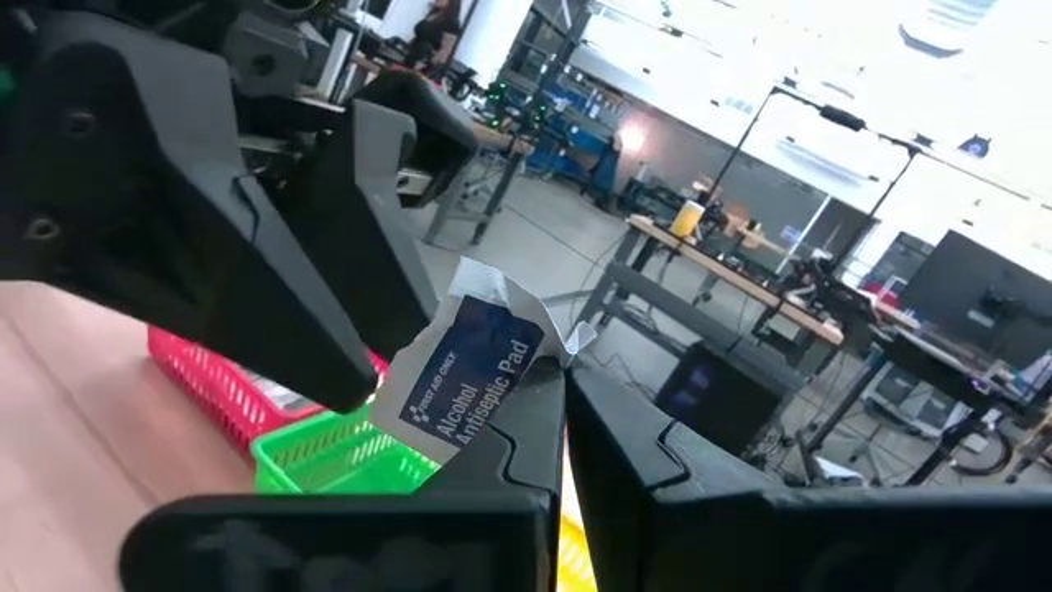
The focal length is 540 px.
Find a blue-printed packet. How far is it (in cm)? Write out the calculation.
Pixel: (454, 375)
Edge pixels: (422, 453), (530, 294)
Size in pixels = sqrt((530 - 422)**2 + (453 - 294)**2) = 192 px
True size ~ 4.3 cm
Distance from the camera = focal length * true size / size in pixels = 540 * 4.3 / 192 = 12.1 cm
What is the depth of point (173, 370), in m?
0.346
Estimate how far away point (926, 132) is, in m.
3.870
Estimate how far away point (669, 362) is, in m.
3.518
